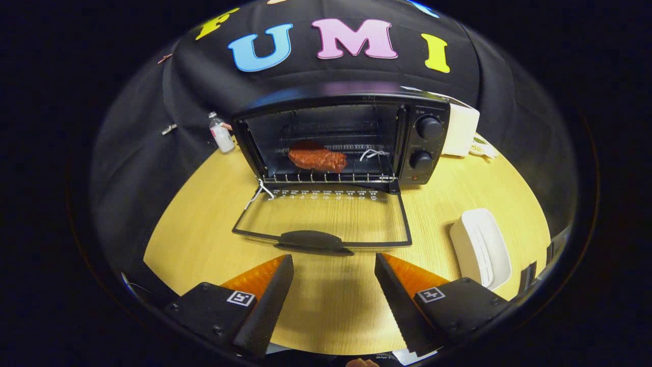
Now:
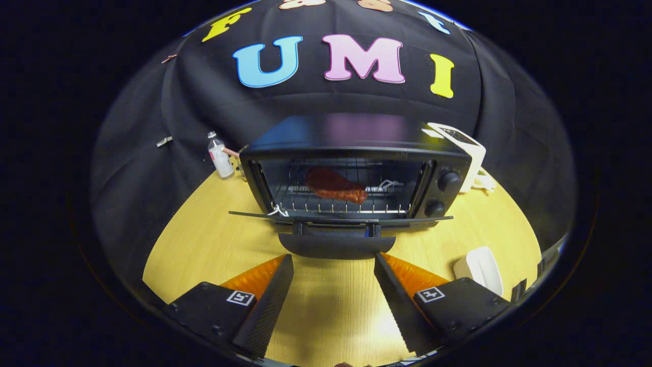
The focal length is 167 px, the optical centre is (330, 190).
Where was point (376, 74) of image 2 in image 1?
[367, 51]
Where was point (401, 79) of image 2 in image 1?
[394, 55]
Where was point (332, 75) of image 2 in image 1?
[325, 54]
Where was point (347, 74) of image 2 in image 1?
[339, 53]
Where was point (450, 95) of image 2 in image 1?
[446, 70]
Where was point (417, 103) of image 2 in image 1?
[413, 76]
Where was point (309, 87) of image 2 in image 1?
[304, 67]
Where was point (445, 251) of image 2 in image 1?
[439, 211]
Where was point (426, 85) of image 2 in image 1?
[420, 61]
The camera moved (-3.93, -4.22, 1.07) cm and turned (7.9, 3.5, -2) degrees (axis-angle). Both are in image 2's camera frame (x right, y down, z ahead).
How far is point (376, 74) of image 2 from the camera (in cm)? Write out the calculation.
In image 1: (367, 51)
Lens distortion: too large to triangulate
Depth ≈ 53.7 cm
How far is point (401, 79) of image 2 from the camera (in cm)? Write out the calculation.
In image 1: (394, 55)
Lens distortion: too large to triangulate
Depth ≈ 54.1 cm
